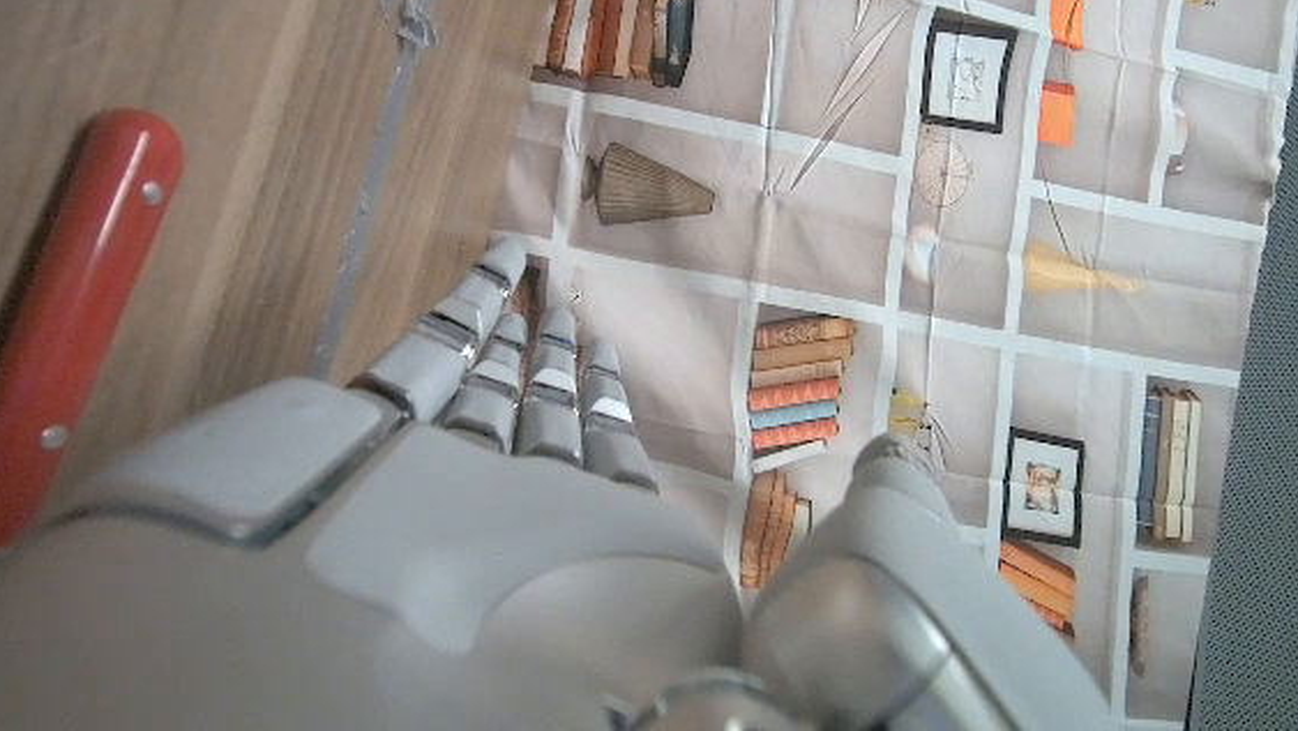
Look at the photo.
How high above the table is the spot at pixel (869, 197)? 37.2 centimetres
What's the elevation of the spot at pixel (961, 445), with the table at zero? 53.3 centimetres
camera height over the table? 10.9 centimetres
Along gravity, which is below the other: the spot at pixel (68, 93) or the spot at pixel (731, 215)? the spot at pixel (68, 93)
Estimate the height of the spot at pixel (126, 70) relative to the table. 0.0 centimetres
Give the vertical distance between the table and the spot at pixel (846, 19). 30.4 centimetres
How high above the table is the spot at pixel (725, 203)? 22.3 centimetres
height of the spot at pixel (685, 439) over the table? 23.4 centimetres
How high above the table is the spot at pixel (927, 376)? 47.7 centimetres
